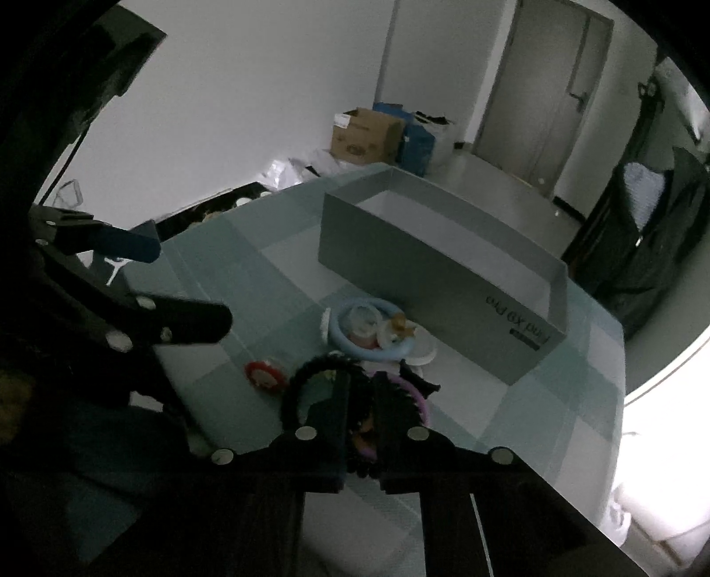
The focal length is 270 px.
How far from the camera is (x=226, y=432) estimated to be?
4.80 inches

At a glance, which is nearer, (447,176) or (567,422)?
(567,422)

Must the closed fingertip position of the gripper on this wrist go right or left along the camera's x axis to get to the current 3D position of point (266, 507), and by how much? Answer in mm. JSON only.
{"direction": "left", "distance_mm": 24}

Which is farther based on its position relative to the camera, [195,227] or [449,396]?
[195,227]

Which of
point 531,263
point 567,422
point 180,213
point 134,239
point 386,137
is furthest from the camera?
point 386,137

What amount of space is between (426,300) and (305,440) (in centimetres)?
12.5

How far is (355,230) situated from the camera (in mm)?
177

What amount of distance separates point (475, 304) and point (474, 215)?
10.2 centimetres

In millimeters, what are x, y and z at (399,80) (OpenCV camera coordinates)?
(202, -1236, 1095)

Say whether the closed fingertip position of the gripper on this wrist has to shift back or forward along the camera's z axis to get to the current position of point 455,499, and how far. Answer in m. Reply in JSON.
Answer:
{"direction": "back", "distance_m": 0.078}

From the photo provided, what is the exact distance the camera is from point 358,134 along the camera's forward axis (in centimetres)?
96.8

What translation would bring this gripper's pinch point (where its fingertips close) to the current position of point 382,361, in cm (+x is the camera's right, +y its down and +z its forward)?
(1.0, -0.7, 2.2)

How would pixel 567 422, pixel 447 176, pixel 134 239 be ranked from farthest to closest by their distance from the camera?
pixel 447 176, pixel 567 422, pixel 134 239

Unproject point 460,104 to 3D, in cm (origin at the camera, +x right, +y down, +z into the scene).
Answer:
(78.7, -162.0, 162.6)

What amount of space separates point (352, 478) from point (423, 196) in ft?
0.743

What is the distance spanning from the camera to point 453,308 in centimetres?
16.5

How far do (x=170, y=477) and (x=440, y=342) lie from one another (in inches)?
6.91

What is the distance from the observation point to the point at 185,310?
0.086m

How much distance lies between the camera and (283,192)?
0.916 ft

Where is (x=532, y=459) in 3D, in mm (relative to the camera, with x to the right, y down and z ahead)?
(113, 100, 135)

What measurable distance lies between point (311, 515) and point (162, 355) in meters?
0.130

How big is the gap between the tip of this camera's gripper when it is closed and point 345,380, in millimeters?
23

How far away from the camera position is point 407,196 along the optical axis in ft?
0.786

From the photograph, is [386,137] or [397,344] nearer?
[397,344]

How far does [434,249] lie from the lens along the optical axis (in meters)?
0.150

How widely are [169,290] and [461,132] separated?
256.5 centimetres

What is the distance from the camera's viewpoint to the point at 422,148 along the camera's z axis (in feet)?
3.968
